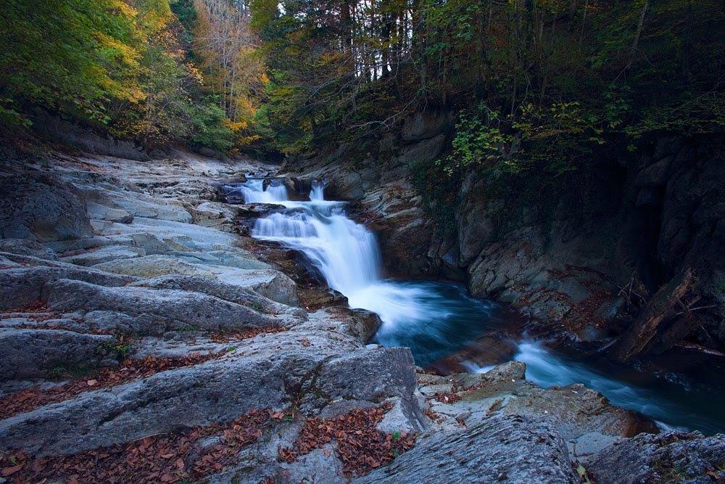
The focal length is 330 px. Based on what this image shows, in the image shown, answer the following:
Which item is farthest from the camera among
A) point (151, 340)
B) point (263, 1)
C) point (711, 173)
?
point (263, 1)

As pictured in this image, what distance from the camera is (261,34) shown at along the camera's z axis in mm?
29750

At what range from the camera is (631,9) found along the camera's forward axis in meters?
9.20

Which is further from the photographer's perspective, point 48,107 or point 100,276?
point 48,107

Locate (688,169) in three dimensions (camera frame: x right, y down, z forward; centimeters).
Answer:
(817, -182, 836)

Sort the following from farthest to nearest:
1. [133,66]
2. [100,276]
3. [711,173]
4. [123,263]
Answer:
[133,66]
[711,173]
[123,263]
[100,276]

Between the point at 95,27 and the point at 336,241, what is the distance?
31.1ft

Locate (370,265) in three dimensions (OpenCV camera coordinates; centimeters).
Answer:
(34, 96, 1373)

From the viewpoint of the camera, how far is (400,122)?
16.6m

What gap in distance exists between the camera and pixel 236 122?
30.3 meters

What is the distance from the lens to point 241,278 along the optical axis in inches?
290

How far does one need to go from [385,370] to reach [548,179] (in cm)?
971

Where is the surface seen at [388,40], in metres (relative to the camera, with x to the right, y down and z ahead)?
(1.06, -8.29, 13.72)

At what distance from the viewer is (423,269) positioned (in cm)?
1394

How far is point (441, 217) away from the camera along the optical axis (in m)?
13.7

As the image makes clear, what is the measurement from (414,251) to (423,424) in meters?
9.93

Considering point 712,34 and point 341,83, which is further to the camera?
point 341,83

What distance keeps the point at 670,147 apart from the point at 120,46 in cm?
2172

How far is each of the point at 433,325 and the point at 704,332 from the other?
6440mm

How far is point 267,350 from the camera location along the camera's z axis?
4.62 m

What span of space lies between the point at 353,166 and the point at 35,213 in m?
12.8

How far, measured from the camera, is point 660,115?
7828 millimetres

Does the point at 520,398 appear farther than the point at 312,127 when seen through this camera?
No
